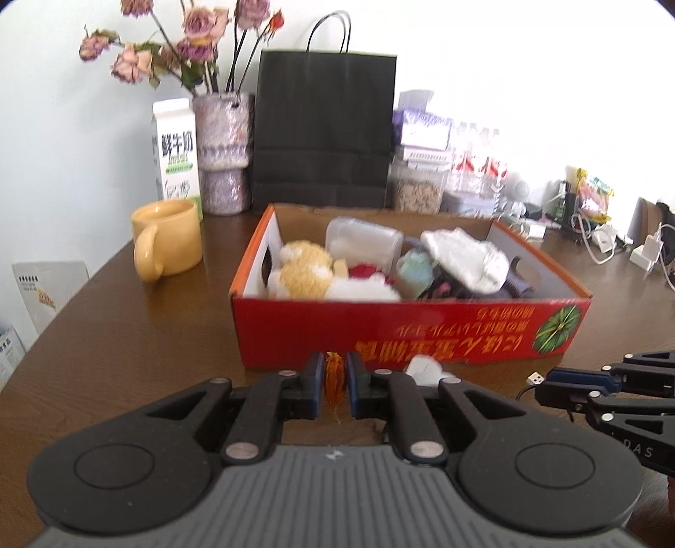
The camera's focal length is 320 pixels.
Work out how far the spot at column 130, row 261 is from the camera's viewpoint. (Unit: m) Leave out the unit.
0.396
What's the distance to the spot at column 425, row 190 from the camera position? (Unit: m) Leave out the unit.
0.584
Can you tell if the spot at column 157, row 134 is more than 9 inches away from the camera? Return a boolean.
True
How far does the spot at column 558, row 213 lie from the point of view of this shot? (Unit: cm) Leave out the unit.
70.9
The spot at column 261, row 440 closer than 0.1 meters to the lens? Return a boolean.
True
